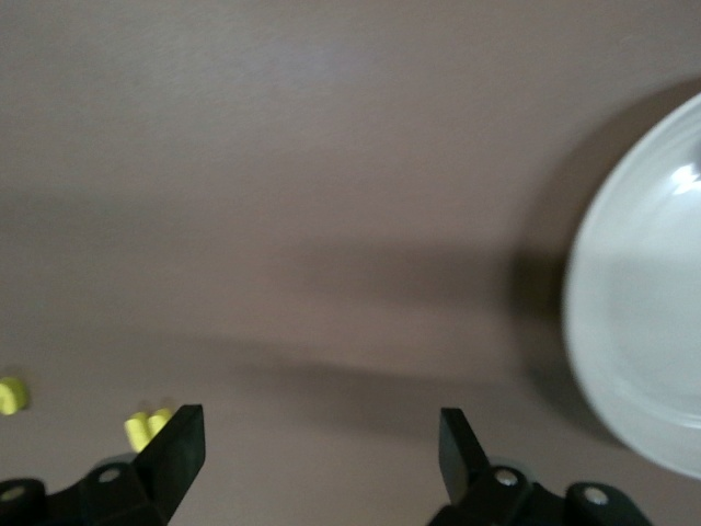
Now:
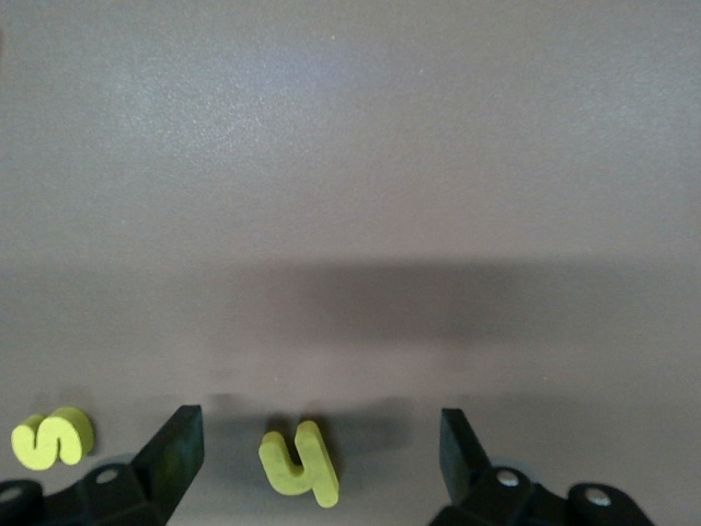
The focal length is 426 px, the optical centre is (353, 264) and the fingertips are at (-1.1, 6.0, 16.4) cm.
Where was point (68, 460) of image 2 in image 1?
[6, 412]
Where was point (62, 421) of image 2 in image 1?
[5, 387]
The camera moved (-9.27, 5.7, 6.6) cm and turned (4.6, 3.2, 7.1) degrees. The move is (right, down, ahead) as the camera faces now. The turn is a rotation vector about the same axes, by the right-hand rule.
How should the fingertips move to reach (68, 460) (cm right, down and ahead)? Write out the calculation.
In image 1: (6, 412)
Lens distortion: small
Without the rotation = (6, 412) rotated by (-4.6, -3.2, -7.1) degrees = (-24, 508)
Shift in x = -24 − 68 = -92 px
Pixels from centre = -24 − 353 = -377 px
Depth = (focal length × move right − pixels from centre × move ahead) ÷ shift = (426 × (-9.27) − (-377) × 6.6) ÷ (-92) = (-3949.02 − (-2488.2)) ÷ (-92) = -1460.82 ÷ (-92) = 15.9 cm
Right of the camera ≈ -10.8 cm
Down from the camera ≈ 7.4 cm
Offset = (right, down, depth) − fingertips = (-10.8, 7.4, 15.9) − (-1.1, 6.0, 16.4) = (-9.7, 1.4, -0.5) cm
Between the fingers? no
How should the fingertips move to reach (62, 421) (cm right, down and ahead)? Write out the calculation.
In image 1: (5, 387)
Lens distortion: small
Without the rotation = (5, 387) rotated by (-4.6, -3.2, -7.1) degrees = (-27, 480)
Shift in x = -27 − 62 = -89 px
Pixels from centre = -27 − 353 = -380 px
Depth = (focal length × move right − pixels from centre × move ahead) ÷ shift = (426 × (-9.27) − (-380) × 6.6) ÷ (-89) = (-3949.02 − (-2508)) ÷ (-89) = -1441.02 ÷ (-89) = 16.2 cm
Right of the camera = (x − centre x) × depth ÷ focal length = (62 − 353) × 16.2 ÷ 426 = -11.1 cm
Down from the camera = (y − centre y) × depth ÷ focal length = (421 − 264) × 16.2 ÷ 426 = 6.0 cm
Offset = (right, down, depth) − fingertips = (-11.1, 6.0, 16.2) − (-1.1, 6.0, 16.4) = (-10.0, 0.0, -0.2) cm
Between the fingers? no
